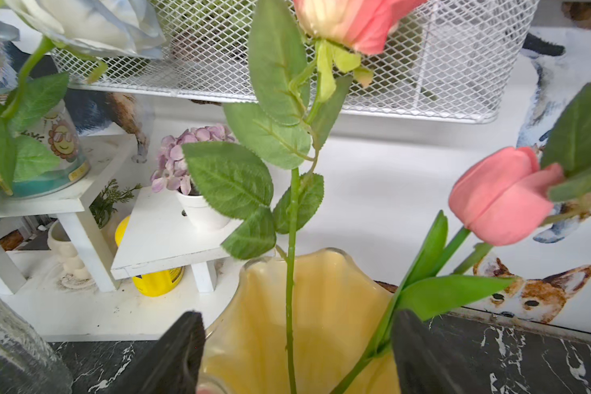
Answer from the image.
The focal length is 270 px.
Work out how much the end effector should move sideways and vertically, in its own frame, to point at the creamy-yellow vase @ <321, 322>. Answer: right by 18 millimeters, down by 131 millimeters
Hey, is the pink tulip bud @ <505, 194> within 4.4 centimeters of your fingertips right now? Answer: no
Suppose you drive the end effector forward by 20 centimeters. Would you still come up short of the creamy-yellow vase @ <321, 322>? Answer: no
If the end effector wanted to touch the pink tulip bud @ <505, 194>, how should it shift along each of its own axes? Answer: right by 94 millimeters, up by 23 millimeters, forward by 44 millimeters
